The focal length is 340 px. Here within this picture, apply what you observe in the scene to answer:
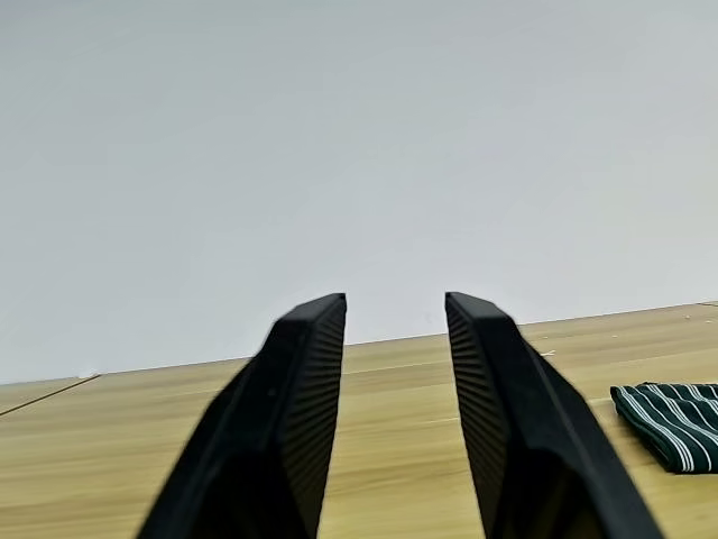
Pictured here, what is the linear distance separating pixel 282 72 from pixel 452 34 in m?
0.293

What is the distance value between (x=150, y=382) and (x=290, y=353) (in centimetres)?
69.9

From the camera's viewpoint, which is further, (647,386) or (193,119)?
(193,119)

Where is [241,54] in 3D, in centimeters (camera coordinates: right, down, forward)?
(-20.8, -38.4, 56.1)

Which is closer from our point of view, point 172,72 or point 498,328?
point 498,328

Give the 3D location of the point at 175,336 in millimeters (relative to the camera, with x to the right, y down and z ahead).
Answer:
(-365, 93, 645)

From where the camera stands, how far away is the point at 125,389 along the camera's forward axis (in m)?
0.602

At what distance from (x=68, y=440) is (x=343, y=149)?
57.9 cm

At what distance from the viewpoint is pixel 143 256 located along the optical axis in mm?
614

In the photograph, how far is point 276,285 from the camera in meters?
0.638

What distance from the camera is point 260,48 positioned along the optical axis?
561 millimetres

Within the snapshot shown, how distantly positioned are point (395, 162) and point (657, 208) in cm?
51.3

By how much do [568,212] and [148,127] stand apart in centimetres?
76.4

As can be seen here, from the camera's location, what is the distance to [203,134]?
1.908ft

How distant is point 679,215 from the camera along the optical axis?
0.654 m

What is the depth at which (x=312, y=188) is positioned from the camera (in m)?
0.608

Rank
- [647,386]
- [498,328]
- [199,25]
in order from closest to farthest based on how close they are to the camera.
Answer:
[498,328] < [647,386] < [199,25]

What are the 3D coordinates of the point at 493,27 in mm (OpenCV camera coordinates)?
(211, -439, 573)

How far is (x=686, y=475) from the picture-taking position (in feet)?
0.881

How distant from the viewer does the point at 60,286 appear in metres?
0.615

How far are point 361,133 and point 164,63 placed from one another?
1.120 ft

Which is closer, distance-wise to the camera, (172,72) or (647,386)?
(647,386)

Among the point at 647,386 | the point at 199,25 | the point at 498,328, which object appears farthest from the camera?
the point at 199,25
